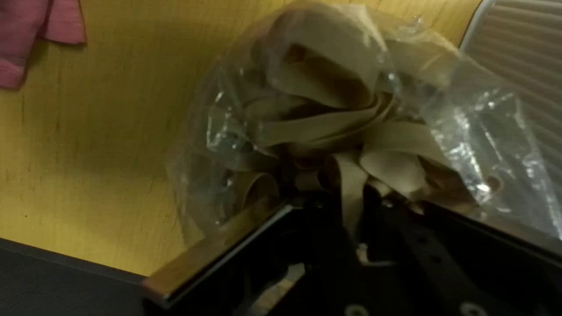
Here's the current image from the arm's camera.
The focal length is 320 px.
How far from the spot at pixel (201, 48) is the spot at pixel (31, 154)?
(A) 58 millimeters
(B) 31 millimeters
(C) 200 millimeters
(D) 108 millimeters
C
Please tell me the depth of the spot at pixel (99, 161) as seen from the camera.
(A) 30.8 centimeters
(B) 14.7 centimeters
A
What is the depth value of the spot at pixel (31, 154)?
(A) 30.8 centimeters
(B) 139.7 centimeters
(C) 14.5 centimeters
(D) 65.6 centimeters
A
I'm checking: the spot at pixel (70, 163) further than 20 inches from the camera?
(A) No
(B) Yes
A
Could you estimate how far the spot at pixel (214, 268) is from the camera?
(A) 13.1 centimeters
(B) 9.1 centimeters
B
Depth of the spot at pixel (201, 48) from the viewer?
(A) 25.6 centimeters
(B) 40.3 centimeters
A
